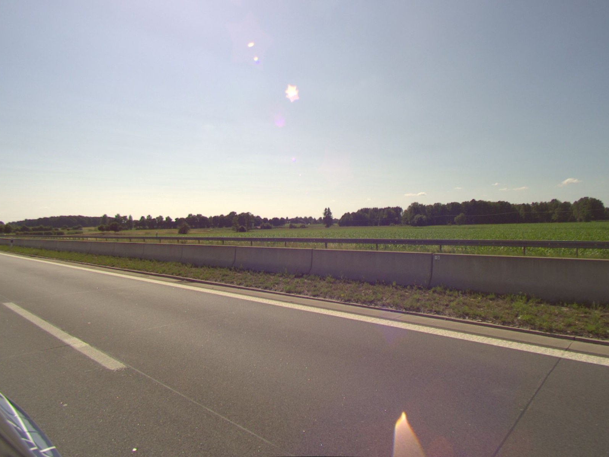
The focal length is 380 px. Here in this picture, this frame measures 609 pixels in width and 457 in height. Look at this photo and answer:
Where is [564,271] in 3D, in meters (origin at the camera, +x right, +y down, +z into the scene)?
(4.49, 0.72, 6.39)

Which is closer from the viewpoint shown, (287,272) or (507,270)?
(507,270)

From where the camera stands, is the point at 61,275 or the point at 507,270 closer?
the point at 507,270

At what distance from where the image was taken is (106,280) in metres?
12.2

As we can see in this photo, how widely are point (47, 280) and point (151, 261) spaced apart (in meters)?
4.36

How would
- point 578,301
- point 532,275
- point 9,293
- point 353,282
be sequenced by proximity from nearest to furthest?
point 578,301 → point 532,275 → point 353,282 → point 9,293

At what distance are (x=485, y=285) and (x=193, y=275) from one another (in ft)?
29.2

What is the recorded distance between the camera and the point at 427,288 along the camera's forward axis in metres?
7.89

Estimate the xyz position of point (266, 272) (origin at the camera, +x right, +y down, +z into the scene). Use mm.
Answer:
(-1137, 1285, 11434)

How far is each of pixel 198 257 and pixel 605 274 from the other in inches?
483

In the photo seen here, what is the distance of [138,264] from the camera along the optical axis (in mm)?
16104

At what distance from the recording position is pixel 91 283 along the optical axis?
37.6 feet

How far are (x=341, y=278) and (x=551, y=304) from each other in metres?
4.58

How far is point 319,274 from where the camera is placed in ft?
33.1

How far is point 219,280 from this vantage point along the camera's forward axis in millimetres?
11449

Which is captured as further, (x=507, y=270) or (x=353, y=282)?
(x=353, y=282)

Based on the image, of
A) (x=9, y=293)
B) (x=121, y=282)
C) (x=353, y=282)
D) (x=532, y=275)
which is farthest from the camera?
(x=121, y=282)

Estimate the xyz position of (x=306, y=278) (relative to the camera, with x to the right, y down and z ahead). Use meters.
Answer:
(0.06, 1.31, 10.18)

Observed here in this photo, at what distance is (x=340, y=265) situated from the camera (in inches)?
383

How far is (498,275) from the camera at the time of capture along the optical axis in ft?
23.4

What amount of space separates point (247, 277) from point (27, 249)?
3033 centimetres

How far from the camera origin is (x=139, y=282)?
11706 mm

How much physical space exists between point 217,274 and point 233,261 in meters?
0.86
